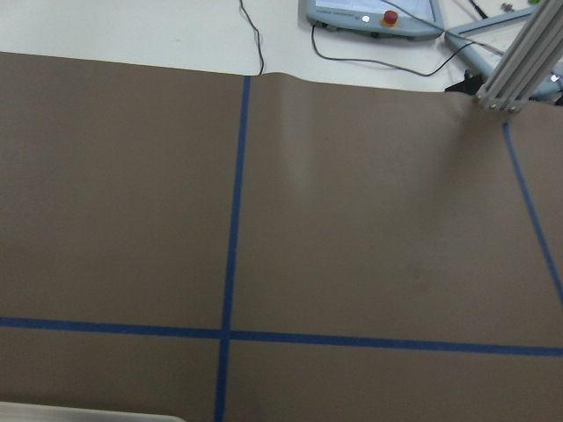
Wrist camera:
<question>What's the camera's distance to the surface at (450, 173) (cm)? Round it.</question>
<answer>roughly 57 centimetres</answer>
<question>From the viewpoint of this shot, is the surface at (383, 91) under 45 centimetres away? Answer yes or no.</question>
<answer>no</answer>
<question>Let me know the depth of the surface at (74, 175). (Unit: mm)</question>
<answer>roughly 512 millimetres</answer>
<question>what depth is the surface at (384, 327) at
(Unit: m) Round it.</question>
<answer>roughly 0.45 metres</answer>
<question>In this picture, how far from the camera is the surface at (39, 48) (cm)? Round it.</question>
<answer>roughly 76 centimetres</answer>
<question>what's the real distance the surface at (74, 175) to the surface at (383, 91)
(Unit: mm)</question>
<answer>roughly 457 millimetres</answer>
